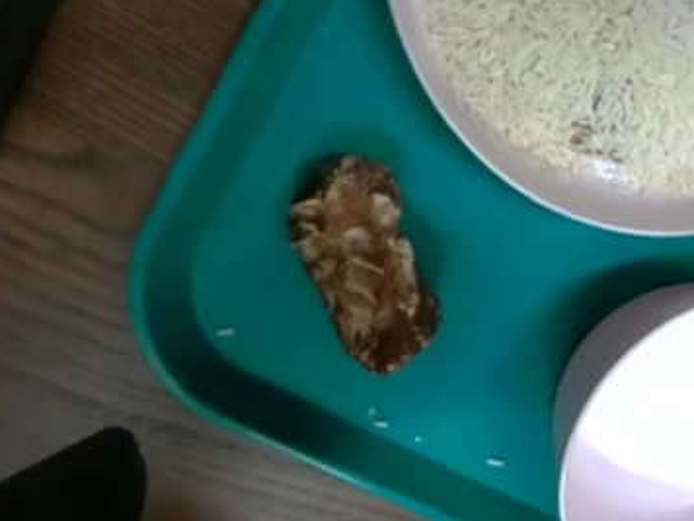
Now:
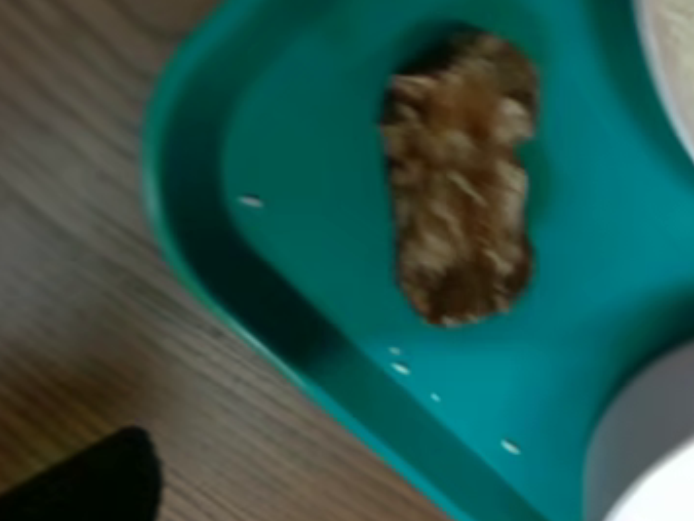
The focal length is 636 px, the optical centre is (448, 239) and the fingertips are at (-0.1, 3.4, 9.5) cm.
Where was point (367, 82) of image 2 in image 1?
[278, 216]
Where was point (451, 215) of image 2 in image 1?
[362, 288]
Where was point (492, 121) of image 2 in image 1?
[374, 213]
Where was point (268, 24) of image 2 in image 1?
[194, 201]
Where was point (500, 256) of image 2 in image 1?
[407, 305]
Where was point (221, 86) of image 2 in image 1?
[177, 255]
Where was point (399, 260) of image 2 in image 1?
[341, 334]
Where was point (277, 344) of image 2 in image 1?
[281, 435]
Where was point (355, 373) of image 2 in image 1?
[349, 440]
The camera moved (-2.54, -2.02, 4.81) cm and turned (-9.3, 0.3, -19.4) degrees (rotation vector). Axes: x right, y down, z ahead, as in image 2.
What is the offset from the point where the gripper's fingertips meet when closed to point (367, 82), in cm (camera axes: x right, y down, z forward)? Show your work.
Match in image 1: (278, 216)
Lens distortion: small
Corrected for the turn = (278, 216) rotated by (9.3, -0.3, 19.4) degrees = (305, 55)
Disparity in x = 305 - 367 = -62 px
Pixels from centre = 305 - 448 = -143 px
Depth = (focal length · move right - pixels from centre · move ahead) / disparity = (636 · (-2.54) - (-143) · 4.81) / (-62) = (-1615.44 - (-687.83)) / (-62) = -927.61 / (-62) = 15.0 cm
Right of the camera = (x - centre x) · depth / focal length = (367 - 448) · 15.0 / 636 = -1.9 cm
Down from the camera = (y - centre y) · depth / focal length = (82 - 239) · 15.0 / 636 = -3.7 cm
Offset = (right, down, depth) - fingertips = (-1.9, -3.7, 15.0) - (-0.1, 3.4, 9.5) = (-1.8, -7.1, 5.5) cm
Between the fingers? no
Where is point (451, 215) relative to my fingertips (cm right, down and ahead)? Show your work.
Match in image 1: (362, 288)
Lens distortion: small
Corrected for the turn = (362, 288) rotated by (9.3, -0.3, 19.4) degrees = (364, 154)
Disparity in x = 364 - 451 = -87 px
Pixels from centre = 364 - 448 = -84 px
Depth = (focal length · move right - pixels from centre · move ahead) / disparity = (636 · (-2.54) - (-84) · 4.81) / (-87) = (-1615.44 - (-404.04)) / (-87) = -1211.4 / (-87) = 13.9 cm
Right of the camera = (x - centre x) · depth / focal length = (451 - 448) · 13.9 / 636 = 0.1 cm
Down from the camera = (y - centre y) · depth / focal length = (215 - 239) · 13.9 / 636 = -0.5 cm
Offset = (right, down, depth) - fingertips = (0.1, -0.5, 13.9) - (-0.1, 3.4, 9.5) = (0.2, -3.9, 4.4) cm
Between the fingers? no
